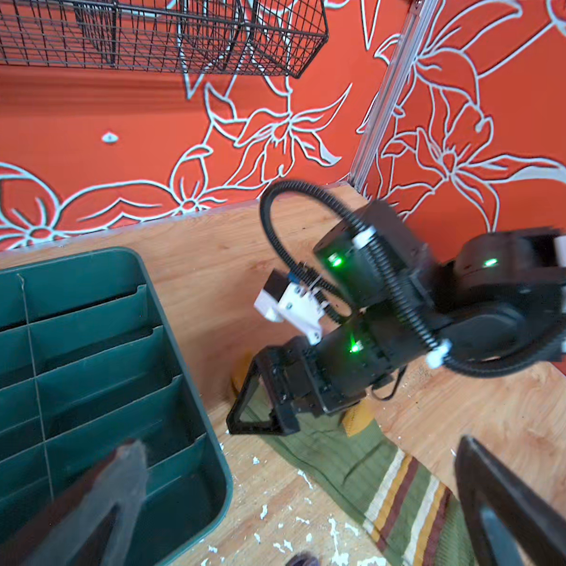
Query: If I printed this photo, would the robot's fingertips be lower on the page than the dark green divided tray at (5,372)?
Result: yes
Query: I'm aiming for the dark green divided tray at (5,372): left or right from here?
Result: left
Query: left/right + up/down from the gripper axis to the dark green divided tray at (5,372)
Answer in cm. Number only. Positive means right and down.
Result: (-30.0, 14.6)
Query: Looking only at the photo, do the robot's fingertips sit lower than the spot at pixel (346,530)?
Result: no
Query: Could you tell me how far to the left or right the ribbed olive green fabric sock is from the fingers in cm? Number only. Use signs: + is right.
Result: 9.6
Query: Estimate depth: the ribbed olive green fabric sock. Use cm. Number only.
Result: 35.8
